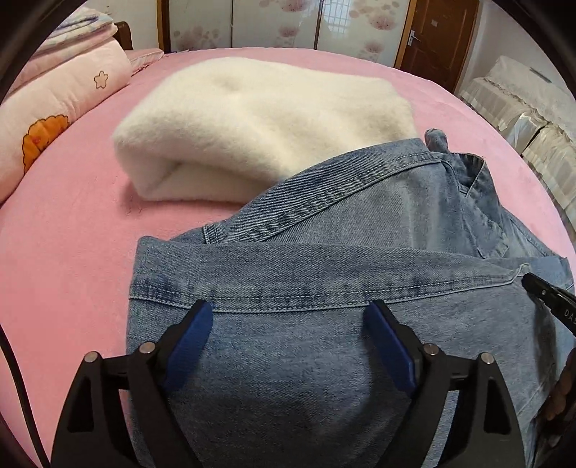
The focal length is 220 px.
* **farther from viewpoint pixel 428,144 vs pixel 243,138:** pixel 428,144
* **nearer of pixel 382,93 and pixel 293,277:** pixel 293,277
* **real distance pixel 261,71 to pixel 382,93:** 5.3 in
* **est. distance pixel 428,144 to pixel 405,402:** 8.8 in
* **pixel 261,71 depth from viewpoint:** 7.7 in
* **closer one (pixel 202,64, pixel 405,402):** pixel 405,402
